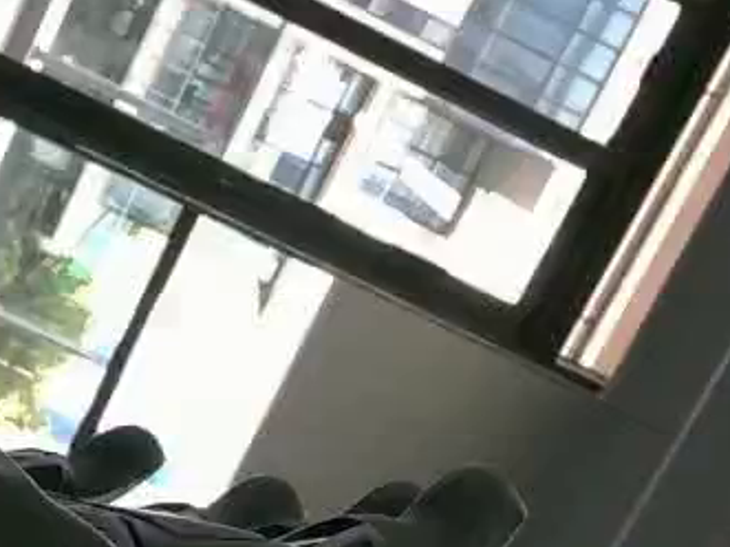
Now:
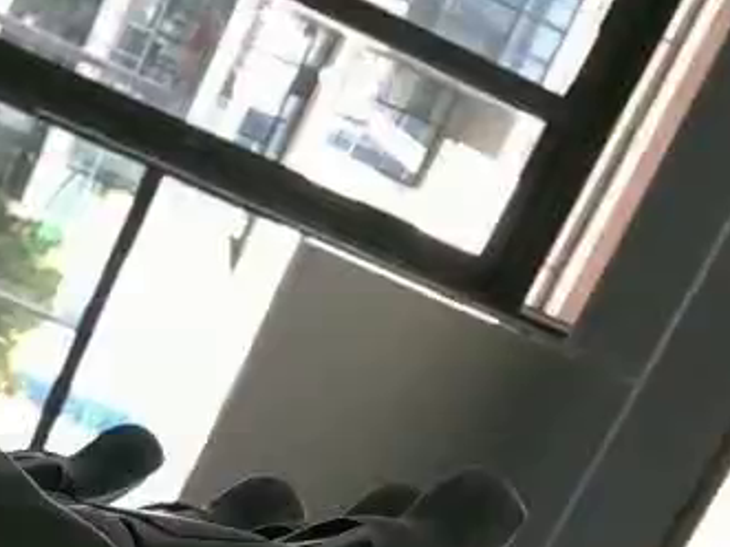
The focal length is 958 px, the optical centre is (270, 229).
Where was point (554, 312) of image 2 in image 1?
[590, 363]
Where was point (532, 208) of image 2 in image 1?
[569, 258]
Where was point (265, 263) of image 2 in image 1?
[295, 307]
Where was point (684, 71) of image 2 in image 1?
[727, 123]
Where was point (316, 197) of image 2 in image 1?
[349, 240]
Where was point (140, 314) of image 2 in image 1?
[169, 354]
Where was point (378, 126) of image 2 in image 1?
[410, 173]
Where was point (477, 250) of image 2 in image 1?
[512, 299]
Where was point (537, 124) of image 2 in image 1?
[576, 173]
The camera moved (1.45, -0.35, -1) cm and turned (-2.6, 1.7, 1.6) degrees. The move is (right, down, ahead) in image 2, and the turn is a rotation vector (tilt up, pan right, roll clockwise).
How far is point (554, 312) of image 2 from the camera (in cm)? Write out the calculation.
Same point in image 1: (590, 363)
Lens distortion: small
Without the rotation = (590, 363) rotated by (2.6, -1.7, -1.6) degrees = (560, 309)
Parallax in x = 560 - 554 = 6 px, too small to triangulate
Depth ~ 265.0 cm
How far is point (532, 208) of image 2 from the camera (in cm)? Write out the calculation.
Same point in image 1: (569, 258)
Lens distortion: small
Without the rotation = (569, 258) rotated by (2.6, -1.7, -1.6) degrees = (538, 207)
Parallax in x = 538 - 532 = 6 px, too small to triangulate
Depth ~ 260.9 cm
